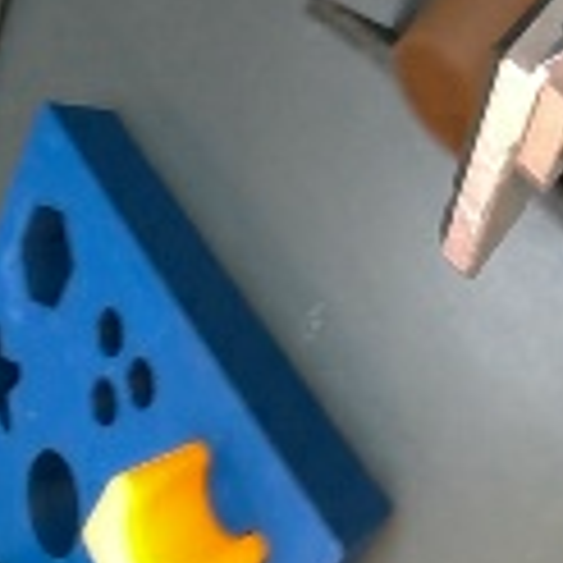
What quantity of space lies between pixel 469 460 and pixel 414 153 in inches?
3.95

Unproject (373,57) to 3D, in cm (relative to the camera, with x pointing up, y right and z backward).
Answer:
(6.1, 3.3, -25.6)

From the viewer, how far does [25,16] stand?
449mm

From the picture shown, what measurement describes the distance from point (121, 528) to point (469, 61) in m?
0.183

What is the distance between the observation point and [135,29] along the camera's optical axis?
0.399 metres

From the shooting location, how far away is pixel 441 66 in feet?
0.690

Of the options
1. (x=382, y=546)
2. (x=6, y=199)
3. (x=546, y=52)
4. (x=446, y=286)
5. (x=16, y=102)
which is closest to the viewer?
(x=546, y=52)

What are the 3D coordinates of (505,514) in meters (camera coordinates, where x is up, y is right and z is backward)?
(-0.071, 0.091, -0.303)

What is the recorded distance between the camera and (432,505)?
0.320m

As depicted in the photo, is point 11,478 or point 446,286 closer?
point 446,286

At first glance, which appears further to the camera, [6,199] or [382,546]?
[6,199]

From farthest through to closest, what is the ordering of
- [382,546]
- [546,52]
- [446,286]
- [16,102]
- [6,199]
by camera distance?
[16,102] → [6,199] → [382,546] → [446,286] → [546,52]

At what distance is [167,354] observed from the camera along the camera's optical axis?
0.331 m

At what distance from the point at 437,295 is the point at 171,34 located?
0.180 m

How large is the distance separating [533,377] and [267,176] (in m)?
0.141

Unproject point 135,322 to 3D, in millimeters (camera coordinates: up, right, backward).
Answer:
(-14, -70, -341)

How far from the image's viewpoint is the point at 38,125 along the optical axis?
37.2 centimetres

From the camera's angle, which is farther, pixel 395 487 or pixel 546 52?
pixel 395 487

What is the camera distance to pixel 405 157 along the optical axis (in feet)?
1.040

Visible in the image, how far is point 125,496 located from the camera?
0.281 m

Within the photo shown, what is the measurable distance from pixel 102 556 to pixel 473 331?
0.165 meters

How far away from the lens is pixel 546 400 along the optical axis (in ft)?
0.955

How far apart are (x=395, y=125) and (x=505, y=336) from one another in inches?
3.23
